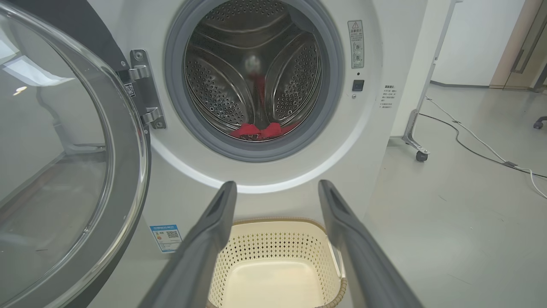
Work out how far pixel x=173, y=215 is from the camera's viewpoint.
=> The z-distance from the camera to pixel x=173, y=215 is 506 mm.
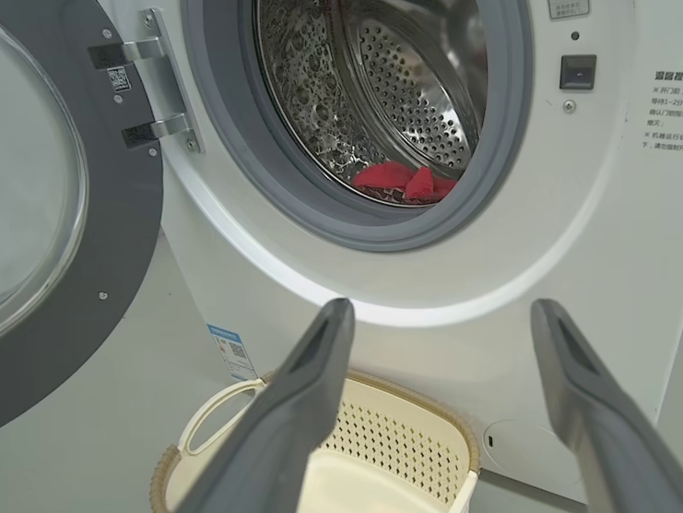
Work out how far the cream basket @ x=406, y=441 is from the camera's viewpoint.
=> The z-distance from the camera to the cream basket @ x=406, y=441 is 466 mm.
